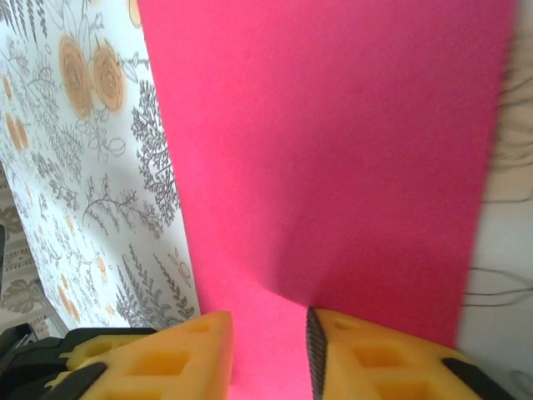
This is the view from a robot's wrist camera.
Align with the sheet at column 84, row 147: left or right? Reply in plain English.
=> From what I can see, left.
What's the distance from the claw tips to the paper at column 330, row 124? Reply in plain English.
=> Around 5.8 cm, I'd say.
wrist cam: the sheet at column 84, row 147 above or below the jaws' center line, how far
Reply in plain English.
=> Offset is 2.0 cm up.
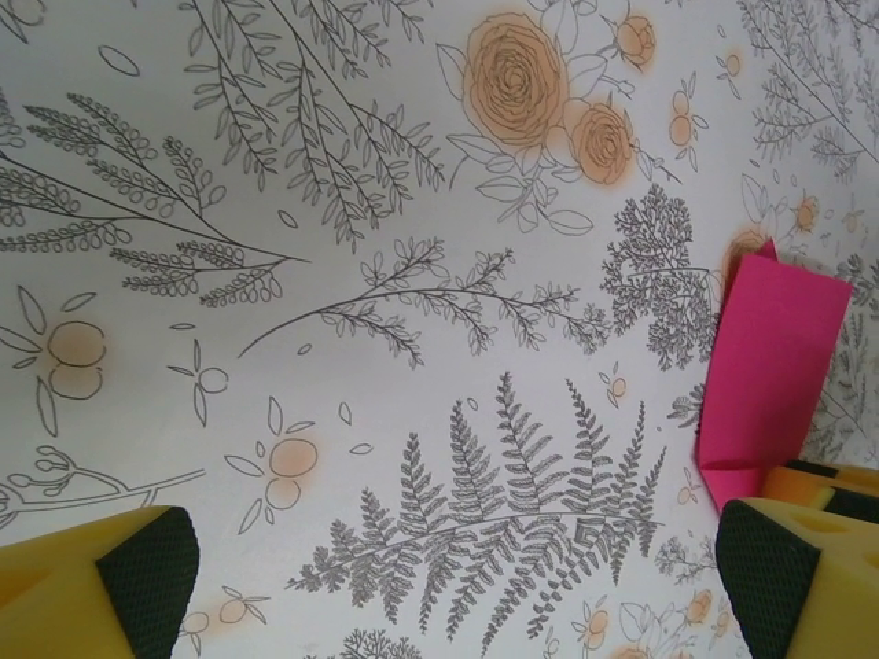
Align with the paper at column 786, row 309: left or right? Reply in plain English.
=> From what I can see, right.
